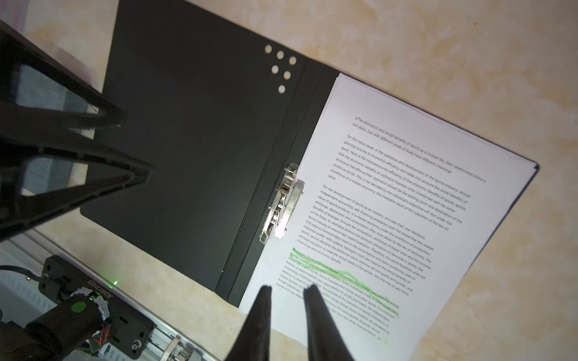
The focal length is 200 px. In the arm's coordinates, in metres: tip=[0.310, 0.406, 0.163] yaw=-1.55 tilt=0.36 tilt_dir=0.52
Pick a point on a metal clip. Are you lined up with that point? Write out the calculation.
Metal clip: pixel (290, 191)
Going straight down, the gripper lands at: (307, 205)
Error right in the picture: about -0.021 m
Error up in the picture: about 0.014 m
Picture right, in the arm's axes = (cos(yaw), sin(yaw)) = (cos(-1.55), sin(-1.55)) = (0.021, -1.000)
Picture up, in the arm's axes = (-sin(yaw), cos(yaw)) = (1.000, 0.021)
Move = error right * picture right + error up * picture up = -0.021 * (0.021, -1.000) + 0.014 * (1.000, 0.021) = (0.014, 0.021) m
New position = tip + move = (0.310, 0.406) + (0.014, 0.021) = (0.324, 0.427) m
Distance to move = sqrt(0.014^2 + 0.021^2) = 0.025 m
Lined up (within 0.02 m)? 0.025 >= 0.02, so no
